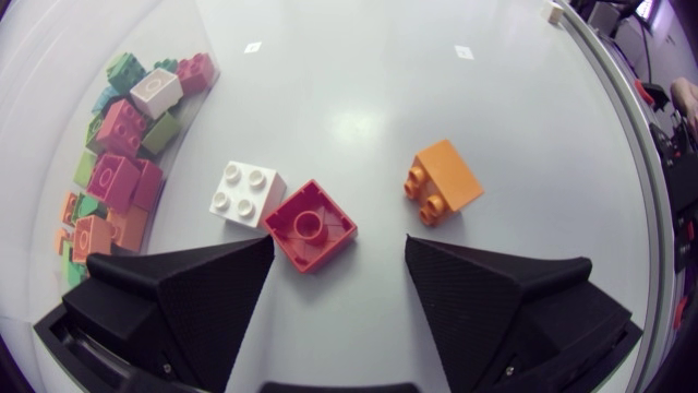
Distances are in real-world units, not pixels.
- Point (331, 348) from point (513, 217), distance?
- about 4.9 inches
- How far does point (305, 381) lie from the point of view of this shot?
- about 3.7 inches
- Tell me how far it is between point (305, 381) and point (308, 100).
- about 6.9 inches
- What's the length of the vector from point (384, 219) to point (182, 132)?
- about 6.3 inches
